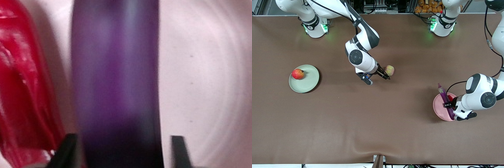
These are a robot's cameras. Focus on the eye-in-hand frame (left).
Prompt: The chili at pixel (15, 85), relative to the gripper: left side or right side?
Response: left

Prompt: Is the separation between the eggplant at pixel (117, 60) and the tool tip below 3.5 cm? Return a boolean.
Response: False

